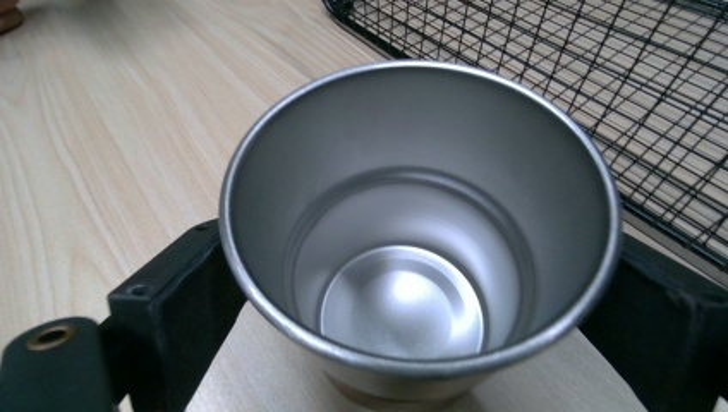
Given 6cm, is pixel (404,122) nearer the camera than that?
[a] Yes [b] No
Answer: b
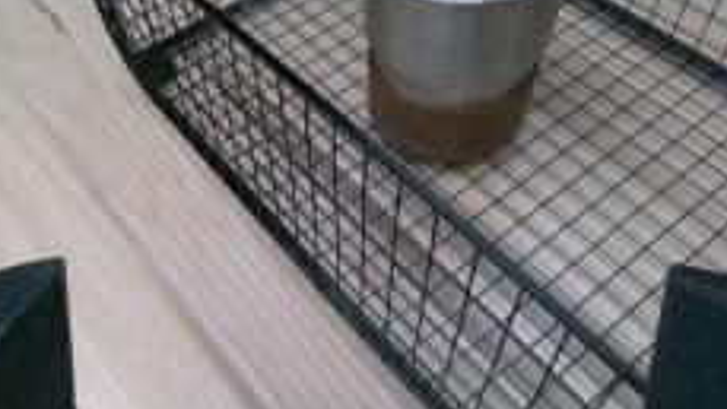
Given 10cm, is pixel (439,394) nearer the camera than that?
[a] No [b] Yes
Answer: a
